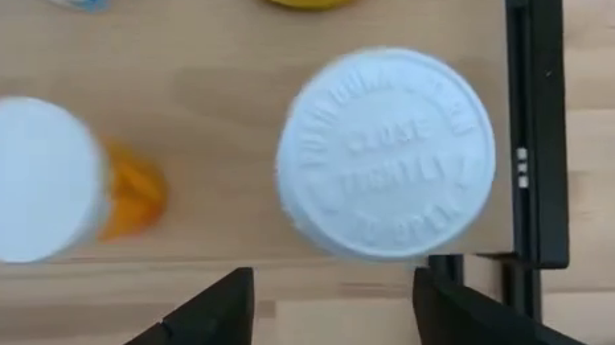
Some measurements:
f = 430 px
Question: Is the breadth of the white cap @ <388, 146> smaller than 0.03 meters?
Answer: nope

